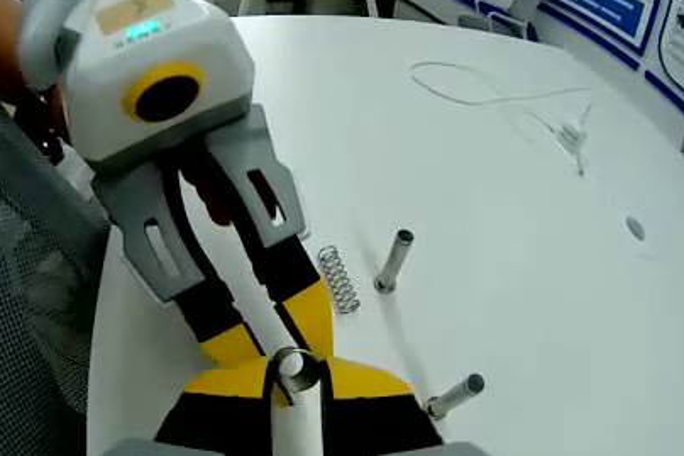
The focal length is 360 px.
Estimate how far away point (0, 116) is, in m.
0.191
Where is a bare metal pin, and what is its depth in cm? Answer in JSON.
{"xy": [385, 282], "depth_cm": 25.0}
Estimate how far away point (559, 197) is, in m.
0.345
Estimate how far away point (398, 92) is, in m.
0.486
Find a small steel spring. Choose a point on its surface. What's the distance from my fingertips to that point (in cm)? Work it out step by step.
Where the fingertips would meet: pixel (310, 356), depth ~ 12.5 cm
Small steel spring: pixel (344, 294), depth ~ 24.4 cm
Ahead = object depth - fingertip depth = 24.4 - 12.5 = 11.9 cm
Right of the fingertips ~ 2.8 cm
Down from the fingertips ~ 1.0 cm
Straight-line distance = sqrt(ahead**2 + right**2 + down**2) = sqrt(11.9**2 + 2.8**2 + 1.0**2) = 12.3 cm
